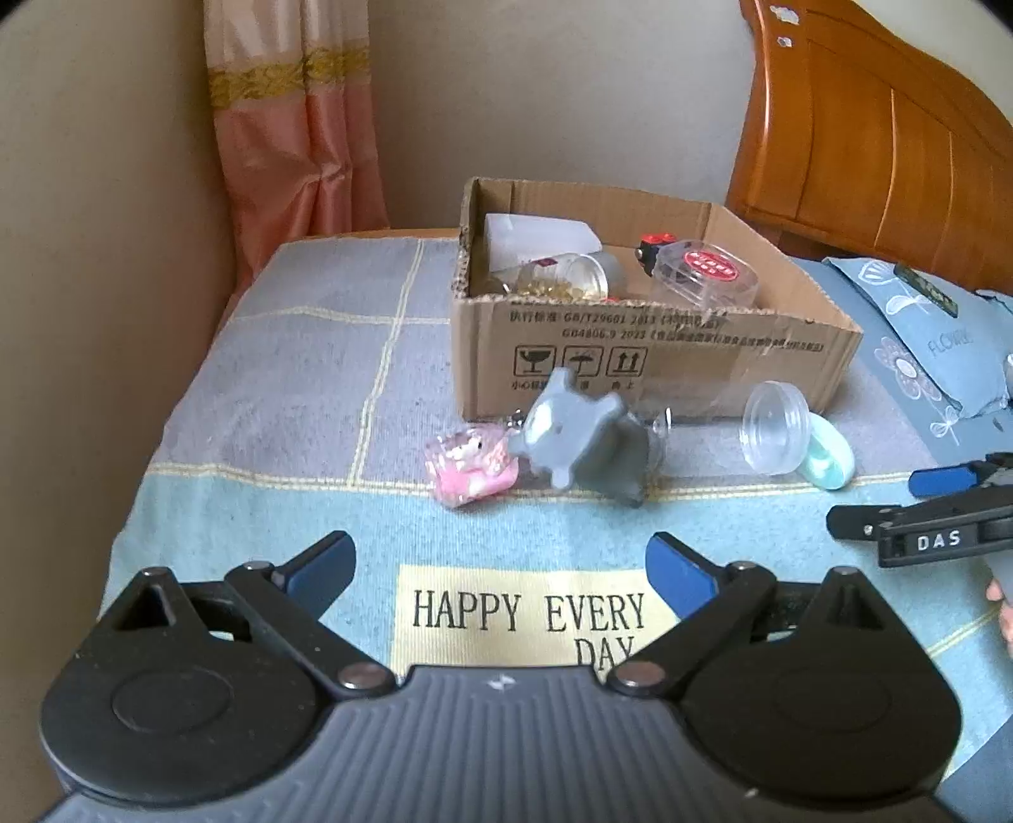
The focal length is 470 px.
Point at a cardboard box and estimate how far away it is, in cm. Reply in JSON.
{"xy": [698, 364], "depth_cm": 23.8}
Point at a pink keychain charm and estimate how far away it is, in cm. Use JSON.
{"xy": [469, 464], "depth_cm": 21.1}
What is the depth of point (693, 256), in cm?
31.3
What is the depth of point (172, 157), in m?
0.414
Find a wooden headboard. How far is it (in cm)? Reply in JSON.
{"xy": [824, 132], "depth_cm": 60.5}
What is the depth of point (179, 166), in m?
0.435
